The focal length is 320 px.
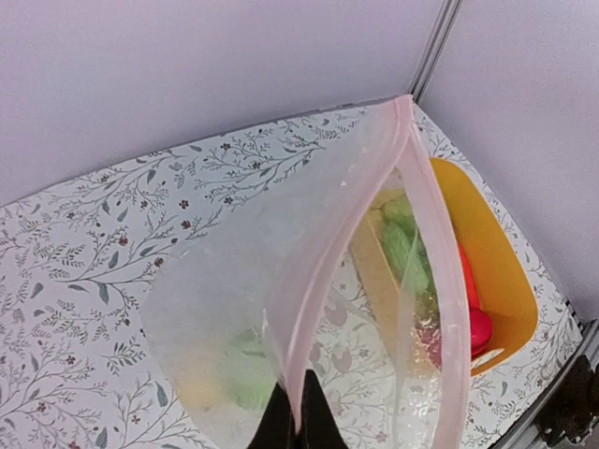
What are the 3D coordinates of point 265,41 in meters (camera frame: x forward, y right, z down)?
(0.490, -0.054, -0.308)

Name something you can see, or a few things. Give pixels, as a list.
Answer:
- pink-tinted zipper [351,224]

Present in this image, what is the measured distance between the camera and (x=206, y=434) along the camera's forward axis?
1.065 feet

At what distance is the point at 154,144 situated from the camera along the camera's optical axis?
21.89 inches

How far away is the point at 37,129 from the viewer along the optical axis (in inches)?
15.47

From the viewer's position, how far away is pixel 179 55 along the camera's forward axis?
43.8 centimetres

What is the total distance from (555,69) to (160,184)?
2.526ft

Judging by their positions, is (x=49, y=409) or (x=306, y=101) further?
(x=306, y=101)

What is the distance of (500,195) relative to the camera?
0.65 m

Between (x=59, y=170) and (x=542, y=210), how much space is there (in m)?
0.98

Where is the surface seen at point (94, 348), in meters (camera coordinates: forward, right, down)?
(0.359, -0.282, 0.178)

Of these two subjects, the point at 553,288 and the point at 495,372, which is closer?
the point at 495,372

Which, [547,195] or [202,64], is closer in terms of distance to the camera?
[202,64]

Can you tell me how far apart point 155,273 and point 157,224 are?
0.08 m

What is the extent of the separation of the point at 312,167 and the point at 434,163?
217 millimetres

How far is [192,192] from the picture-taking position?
1.691 ft

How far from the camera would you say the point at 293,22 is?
47.9cm

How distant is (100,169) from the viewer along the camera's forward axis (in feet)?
1.72
